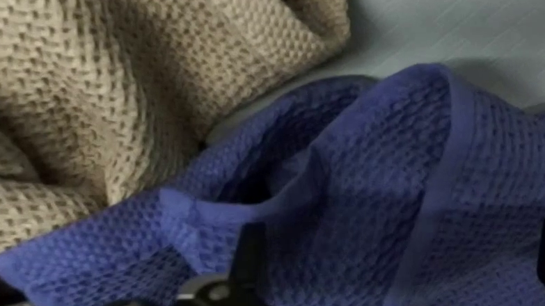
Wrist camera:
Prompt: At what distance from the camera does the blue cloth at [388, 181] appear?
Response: 17.0 cm

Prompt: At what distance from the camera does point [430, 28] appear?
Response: 19.3 cm

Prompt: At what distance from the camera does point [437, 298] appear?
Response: 19.8 cm

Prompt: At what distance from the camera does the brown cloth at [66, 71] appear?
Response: 16.7 cm

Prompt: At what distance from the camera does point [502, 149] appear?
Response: 15.4 cm

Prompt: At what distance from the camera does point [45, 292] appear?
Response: 17.5 cm

